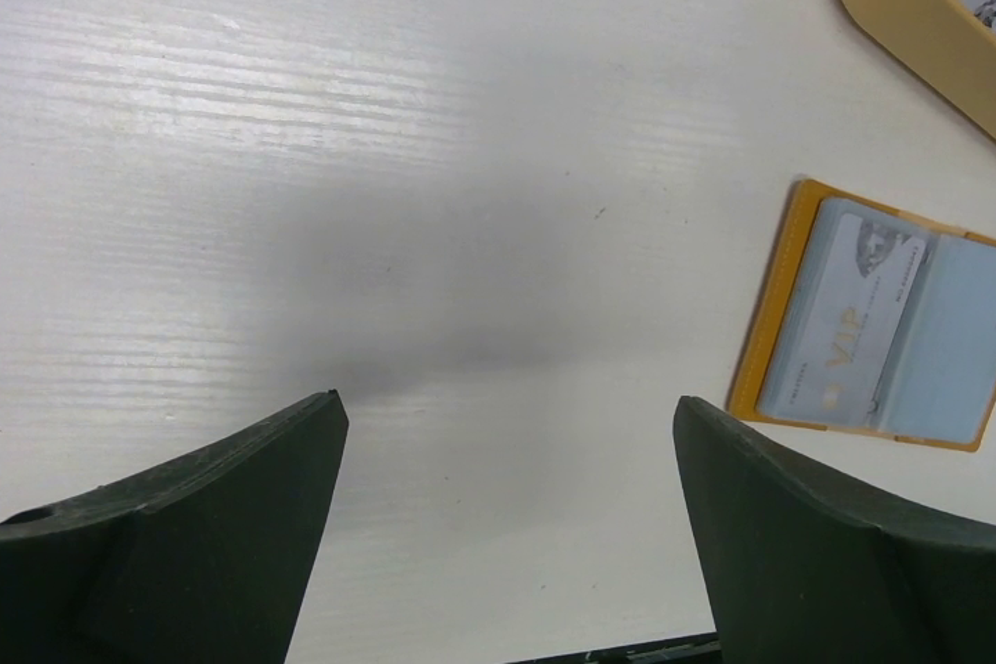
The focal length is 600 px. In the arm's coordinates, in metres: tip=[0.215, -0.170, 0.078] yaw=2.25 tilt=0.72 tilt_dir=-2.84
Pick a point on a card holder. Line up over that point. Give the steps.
Card holder: pixel (886, 349)
Spot straight below the gripper: (456, 340)
Error right in the image ≈ 0.193 m
Error up in the image ≈ -0.016 m
Image right, in the arm's axes = (cos(yaw), sin(yaw)) = (cos(2.25), sin(2.25)) = (-0.628, 0.778)
Image up, in the arm's axes = (-sin(yaw), cos(yaw)) = (-0.778, -0.628)
Move = error right × image right + error up × image up = 0.193 × (-0.628, 0.778) + (-0.016) × (-0.778, -0.628) = (-0.109, 0.160) m
Target = tip + move = (0.215, -0.170) + (-0.109, 0.160) = (0.106, -0.010) m
Distance to move = √((-0.109)² + 0.160²) = 0.194 m
Lined up to begin with (within 0.02 m)? 0.194 ≥ 0.02, so no
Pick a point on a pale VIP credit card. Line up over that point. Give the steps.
Pale VIP credit card: pixel (850, 303)
Spot straight below the gripper: (456, 340)
Error right in the image ≈ 0.167 m
Error up in the image ≈ 0.006 m
Image right, in the arm's axes = (cos(yaw), sin(yaw)) = (cos(2.25), sin(2.25)) = (-0.628, 0.778)
Image up, in the arm's axes = (-sin(yaw), cos(yaw)) = (-0.778, -0.628)
Move = error right × image right + error up × image up = 0.167 × (-0.628, 0.778) + 0.006 × (-0.778, -0.628) = (-0.110, 0.126) m
Target = tip + move = (0.215, -0.170) + (-0.110, 0.126) = (0.105, -0.044) m
Distance to move = √((-0.110)² + 0.126²) = 0.167 m
Lined up to begin with (within 0.02 m)? 0.167 ≥ 0.02, so no
